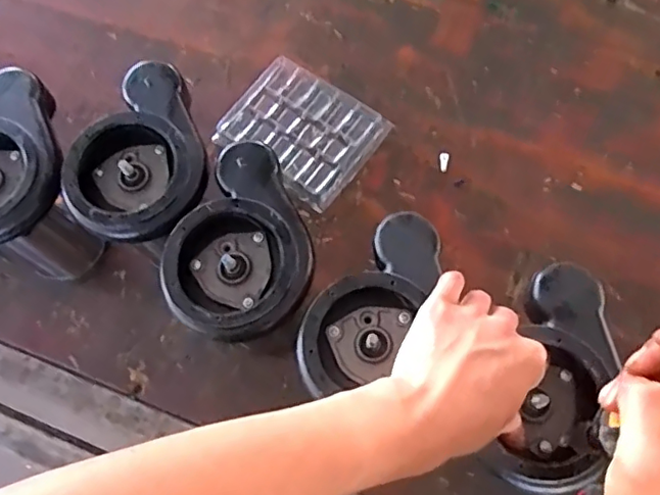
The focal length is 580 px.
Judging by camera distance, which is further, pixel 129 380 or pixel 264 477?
pixel 129 380

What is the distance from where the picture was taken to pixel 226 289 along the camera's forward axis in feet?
1.583

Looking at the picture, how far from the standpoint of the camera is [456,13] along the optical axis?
0.782 m

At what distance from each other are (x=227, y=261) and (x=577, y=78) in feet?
1.751

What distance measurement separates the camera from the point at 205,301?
0.477m

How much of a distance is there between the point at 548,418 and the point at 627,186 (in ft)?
1.221

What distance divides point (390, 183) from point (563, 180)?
0.668 ft

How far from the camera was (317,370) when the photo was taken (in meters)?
0.440

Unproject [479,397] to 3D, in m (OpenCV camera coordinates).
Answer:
(0.087, 0.088, 0.338)

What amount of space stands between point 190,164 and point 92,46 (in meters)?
0.344

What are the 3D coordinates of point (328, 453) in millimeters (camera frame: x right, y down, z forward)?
(-1, 104, 292)

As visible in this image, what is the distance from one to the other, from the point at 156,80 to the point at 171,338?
28.1 centimetres

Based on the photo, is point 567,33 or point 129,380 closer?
point 129,380

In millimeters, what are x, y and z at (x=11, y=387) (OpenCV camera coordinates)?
(-352, 155, 645)

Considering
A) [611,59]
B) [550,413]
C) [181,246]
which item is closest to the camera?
[550,413]

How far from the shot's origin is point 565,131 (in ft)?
2.351

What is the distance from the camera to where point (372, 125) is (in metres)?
0.707

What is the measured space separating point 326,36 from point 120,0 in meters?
0.335

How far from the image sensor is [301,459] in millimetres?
284

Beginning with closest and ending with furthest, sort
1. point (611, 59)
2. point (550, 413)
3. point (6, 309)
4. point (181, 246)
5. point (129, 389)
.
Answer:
point (550, 413)
point (181, 246)
point (129, 389)
point (6, 309)
point (611, 59)

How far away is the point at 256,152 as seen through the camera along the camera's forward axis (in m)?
0.508

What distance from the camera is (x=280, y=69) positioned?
736 millimetres

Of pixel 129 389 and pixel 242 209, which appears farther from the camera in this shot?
pixel 129 389
